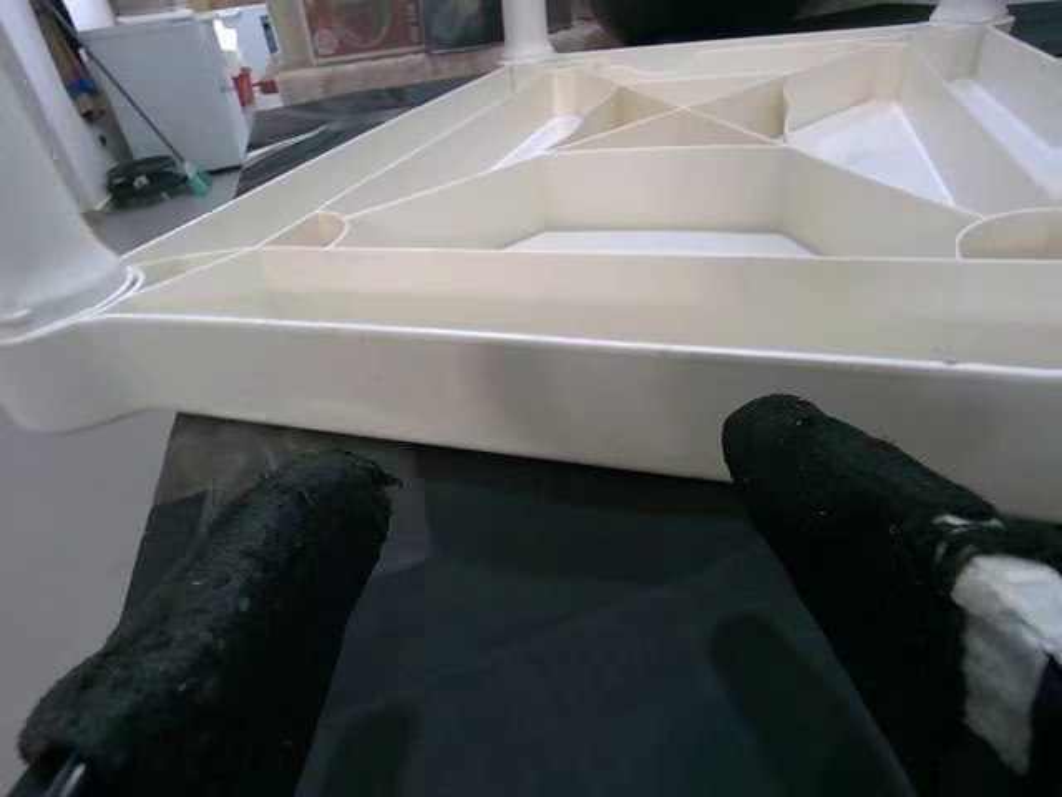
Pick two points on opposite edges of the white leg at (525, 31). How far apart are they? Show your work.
Real size ≈ 3.6 cm
Edge pixels: (505, 31), (546, 31)
Size in pixels = 546 - 505 = 41 px
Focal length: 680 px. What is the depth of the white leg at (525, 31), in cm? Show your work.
Depth = focal length * real size / size in pixels = 680 * 3.6 / 41 = 59.7 cm
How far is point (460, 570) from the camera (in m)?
0.14
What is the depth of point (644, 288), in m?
0.18
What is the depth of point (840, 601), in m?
0.08
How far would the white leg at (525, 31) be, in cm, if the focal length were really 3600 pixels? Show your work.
Depth = focal length * real size / size in pixels = 3600 * 3.6 / 41 = 316.1 cm
